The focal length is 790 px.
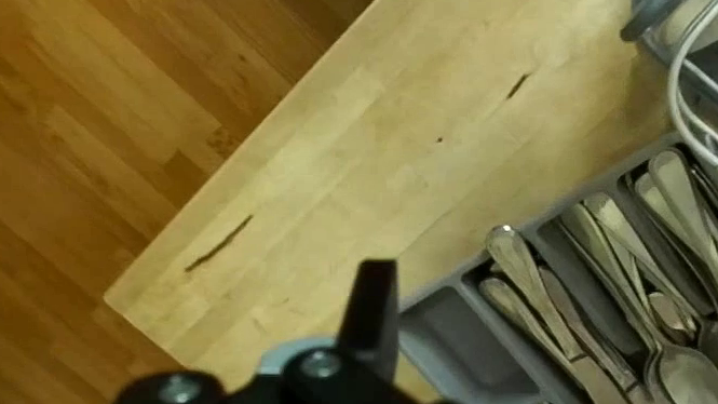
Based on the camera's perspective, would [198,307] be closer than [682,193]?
No

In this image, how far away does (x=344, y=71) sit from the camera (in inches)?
21.63

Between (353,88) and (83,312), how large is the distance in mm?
1588

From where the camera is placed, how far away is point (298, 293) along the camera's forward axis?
0.635 metres

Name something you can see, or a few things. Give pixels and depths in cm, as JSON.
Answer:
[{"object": "grey cutlery tray", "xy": [468, 352], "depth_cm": 60.7}]

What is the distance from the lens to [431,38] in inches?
20.55

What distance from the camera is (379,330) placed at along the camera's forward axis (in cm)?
12.9

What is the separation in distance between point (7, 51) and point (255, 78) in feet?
1.749

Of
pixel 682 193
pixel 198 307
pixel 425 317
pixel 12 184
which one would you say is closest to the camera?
pixel 682 193

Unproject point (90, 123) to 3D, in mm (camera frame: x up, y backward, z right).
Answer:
(163, -1741, -554)

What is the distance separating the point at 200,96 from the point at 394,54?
3.817 feet

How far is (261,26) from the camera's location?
154.1cm

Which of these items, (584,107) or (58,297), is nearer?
(584,107)

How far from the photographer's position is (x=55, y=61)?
1702mm

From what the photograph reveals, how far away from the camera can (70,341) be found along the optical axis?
6.615 ft

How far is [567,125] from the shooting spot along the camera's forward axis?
1.714 ft

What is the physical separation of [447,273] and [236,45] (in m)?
1.122

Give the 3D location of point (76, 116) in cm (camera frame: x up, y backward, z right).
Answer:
(17.9, -174.4, -58.2)
